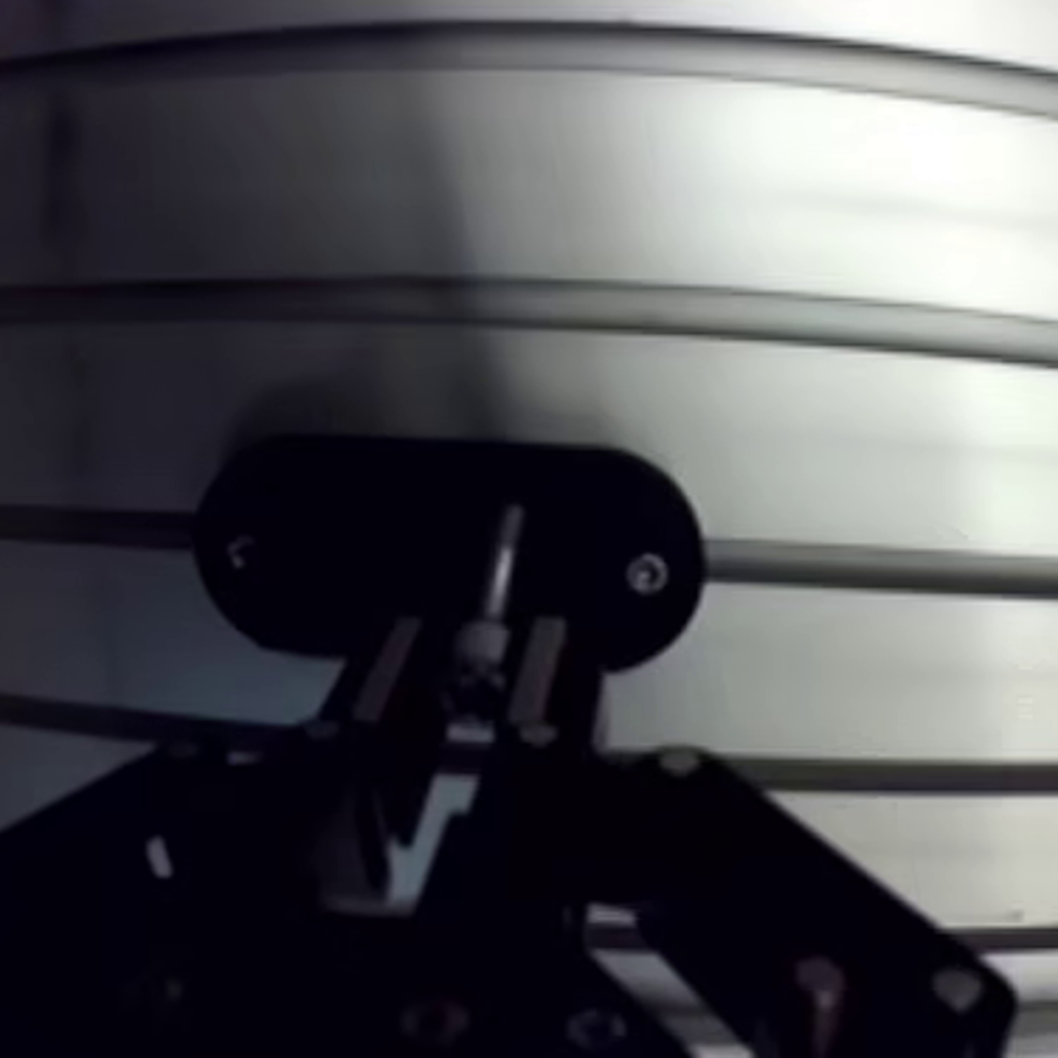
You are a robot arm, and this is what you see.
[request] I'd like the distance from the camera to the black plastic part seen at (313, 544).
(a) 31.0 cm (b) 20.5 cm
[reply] b
